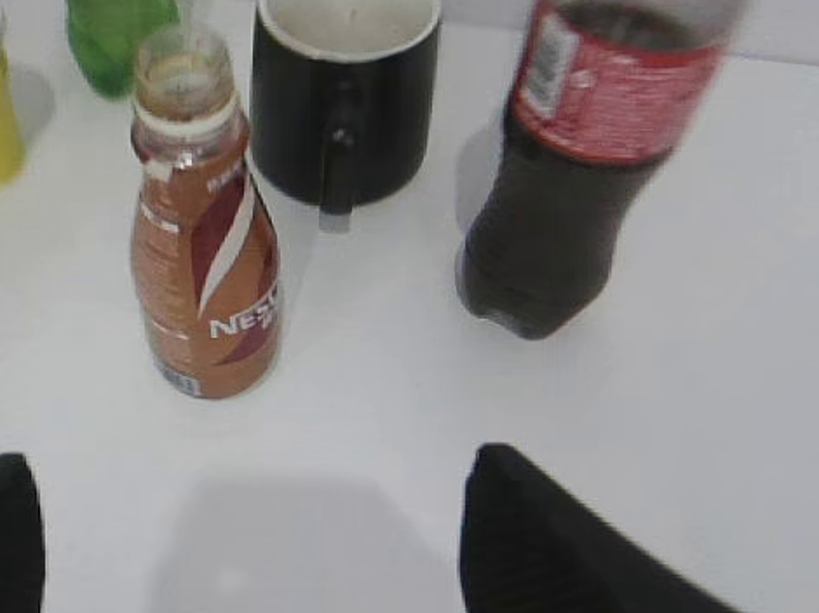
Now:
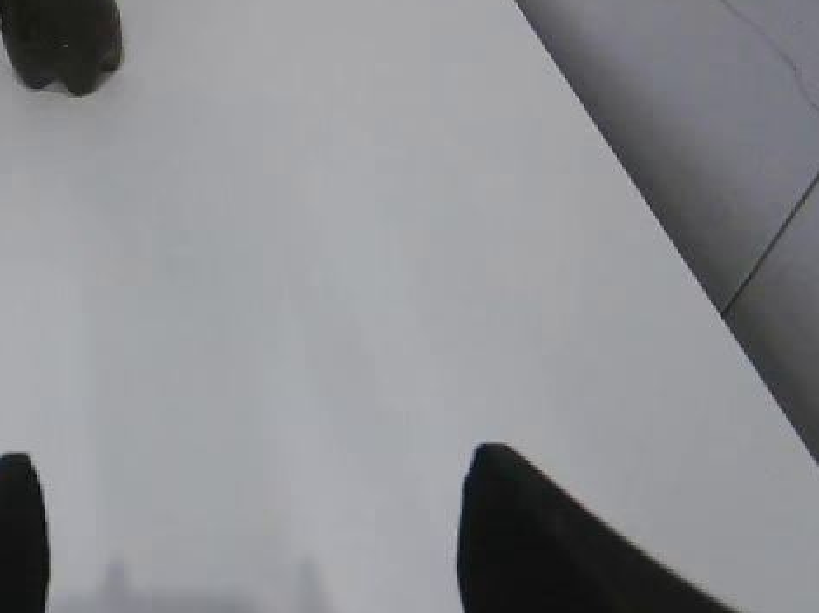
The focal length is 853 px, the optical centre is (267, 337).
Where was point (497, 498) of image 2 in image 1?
on the gripper
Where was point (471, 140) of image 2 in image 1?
out of view
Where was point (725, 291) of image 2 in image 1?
out of view
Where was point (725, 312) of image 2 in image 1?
out of view
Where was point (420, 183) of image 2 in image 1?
out of view
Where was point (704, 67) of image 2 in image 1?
out of view
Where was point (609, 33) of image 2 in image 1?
out of view
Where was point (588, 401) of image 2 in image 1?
out of view
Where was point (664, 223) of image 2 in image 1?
out of view
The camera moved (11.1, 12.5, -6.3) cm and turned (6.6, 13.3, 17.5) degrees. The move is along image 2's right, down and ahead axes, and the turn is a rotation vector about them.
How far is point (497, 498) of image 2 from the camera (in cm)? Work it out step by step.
In image 1: it moves with the camera, so can't triangulate
Depth by eye ~ 10.4 cm
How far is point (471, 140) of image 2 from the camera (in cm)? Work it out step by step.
In image 1: out of view, so can't triangulate
Depth by eye ~ 37.5 cm
